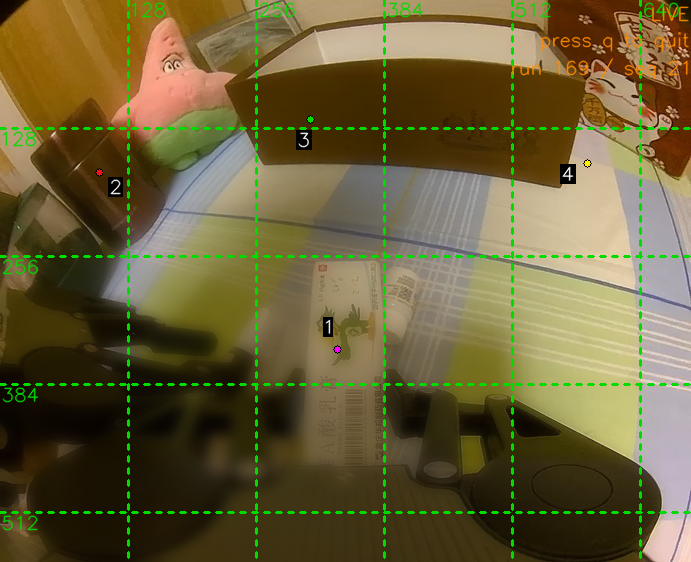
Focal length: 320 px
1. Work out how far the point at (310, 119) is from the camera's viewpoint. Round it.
29 cm.
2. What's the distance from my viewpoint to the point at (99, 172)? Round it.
27 cm.
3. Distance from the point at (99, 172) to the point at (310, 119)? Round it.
26 cm.
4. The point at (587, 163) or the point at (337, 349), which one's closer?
The point at (337, 349).
